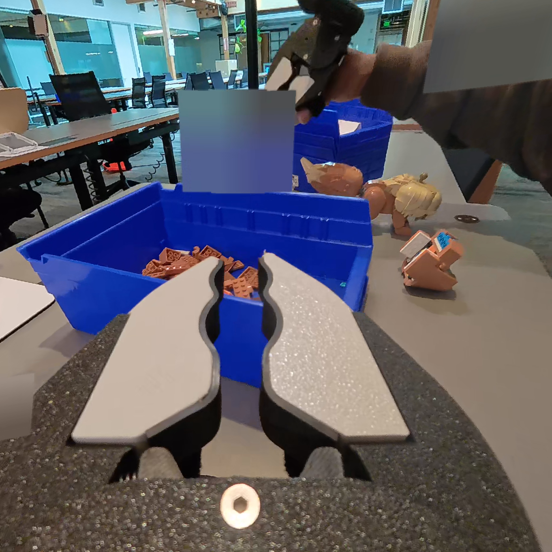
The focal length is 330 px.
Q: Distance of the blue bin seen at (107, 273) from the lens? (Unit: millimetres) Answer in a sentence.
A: The blue bin seen at (107, 273) lies at roughly 243 millimetres from the camera.
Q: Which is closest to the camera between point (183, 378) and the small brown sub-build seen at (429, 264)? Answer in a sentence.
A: When point (183, 378) and the small brown sub-build seen at (429, 264) are compared by distance to the camera, the closer is point (183, 378).
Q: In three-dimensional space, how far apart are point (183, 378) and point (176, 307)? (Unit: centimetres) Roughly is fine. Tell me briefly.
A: The distance of point (183, 378) from point (176, 307) is about 3 centimetres.
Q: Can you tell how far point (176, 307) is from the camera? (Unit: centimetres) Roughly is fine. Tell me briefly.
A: The camera sees point (176, 307) at a depth of 9 centimetres.
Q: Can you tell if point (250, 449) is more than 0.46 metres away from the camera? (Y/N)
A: N
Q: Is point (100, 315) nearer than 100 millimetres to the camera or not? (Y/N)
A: N
